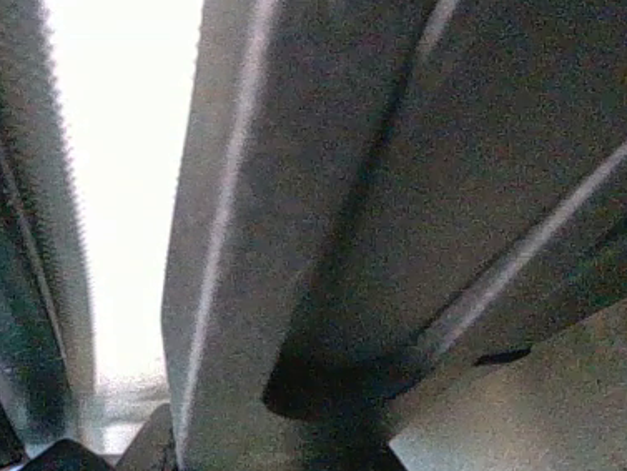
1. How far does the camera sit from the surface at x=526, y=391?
about 13.6 cm
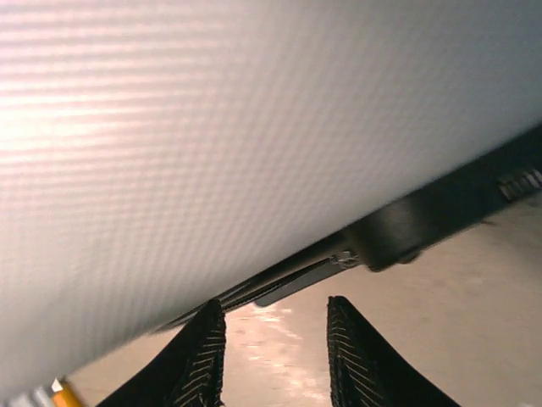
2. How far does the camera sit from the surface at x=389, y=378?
about 5.4 cm
